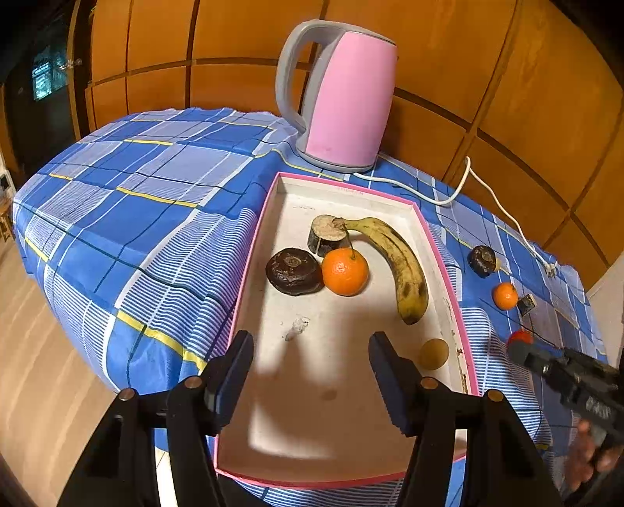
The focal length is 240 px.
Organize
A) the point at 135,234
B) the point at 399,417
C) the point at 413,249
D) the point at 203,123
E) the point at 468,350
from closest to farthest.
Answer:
the point at 399,417
the point at 468,350
the point at 135,234
the point at 413,249
the point at 203,123

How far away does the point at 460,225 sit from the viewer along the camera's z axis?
351mm

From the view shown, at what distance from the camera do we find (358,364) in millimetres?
170

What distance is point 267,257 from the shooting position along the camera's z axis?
217mm

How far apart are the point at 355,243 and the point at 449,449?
226mm

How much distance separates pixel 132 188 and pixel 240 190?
168 mm

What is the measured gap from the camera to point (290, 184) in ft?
0.92

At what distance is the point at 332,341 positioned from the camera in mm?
179

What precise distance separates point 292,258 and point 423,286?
11.6 centimetres

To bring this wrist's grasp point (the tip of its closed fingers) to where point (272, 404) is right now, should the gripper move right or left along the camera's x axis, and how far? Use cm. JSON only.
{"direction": "left", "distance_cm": 2.5}

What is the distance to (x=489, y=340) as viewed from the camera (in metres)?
0.18

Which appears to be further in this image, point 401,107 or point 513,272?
point 401,107

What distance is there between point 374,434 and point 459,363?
9.5 centimetres

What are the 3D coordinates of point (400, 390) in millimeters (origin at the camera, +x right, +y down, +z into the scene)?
(31, 41, 72)

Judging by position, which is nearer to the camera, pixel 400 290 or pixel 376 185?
pixel 400 290

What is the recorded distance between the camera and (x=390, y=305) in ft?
0.69

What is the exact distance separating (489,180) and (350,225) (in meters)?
0.46

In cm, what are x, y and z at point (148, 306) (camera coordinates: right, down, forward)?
(-13.3, 2.9, 16.3)

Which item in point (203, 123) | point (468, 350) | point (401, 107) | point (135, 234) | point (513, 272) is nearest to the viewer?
point (468, 350)

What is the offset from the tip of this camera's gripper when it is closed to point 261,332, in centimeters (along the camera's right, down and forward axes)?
(-3.6, 1.1, 4.2)

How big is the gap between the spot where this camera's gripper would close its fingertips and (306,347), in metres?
0.05

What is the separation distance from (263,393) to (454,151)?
1.847 feet

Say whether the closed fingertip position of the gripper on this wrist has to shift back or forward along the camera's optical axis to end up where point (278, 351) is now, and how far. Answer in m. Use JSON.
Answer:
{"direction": "forward", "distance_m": 0.035}

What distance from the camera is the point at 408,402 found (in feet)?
0.22

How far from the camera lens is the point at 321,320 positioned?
189 mm

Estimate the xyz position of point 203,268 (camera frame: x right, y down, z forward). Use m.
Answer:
(-0.093, -0.003, 0.195)

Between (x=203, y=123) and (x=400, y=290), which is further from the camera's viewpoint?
(x=203, y=123)
